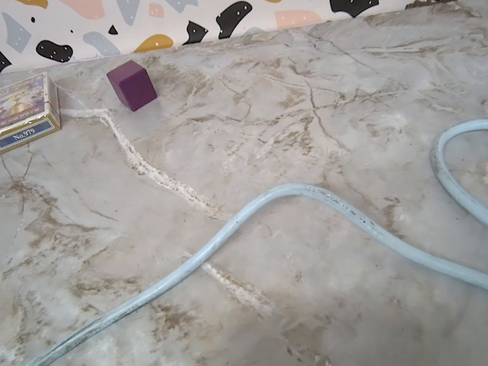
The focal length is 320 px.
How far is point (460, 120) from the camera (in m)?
0.24
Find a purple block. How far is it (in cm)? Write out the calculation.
Location: (129, 79)
Endpoints: (117, 94), (148, 76)
Apparent size = sqrt((148 - 117)^2 + (94 - 76)^2) = 36 px
Physical size ≈ 3.3 cm
Distance = focal length * physical size / apparent size = 320 * 3.3 / 36 = 29.3 cm
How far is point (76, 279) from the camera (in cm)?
20.8
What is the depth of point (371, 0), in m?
0.38
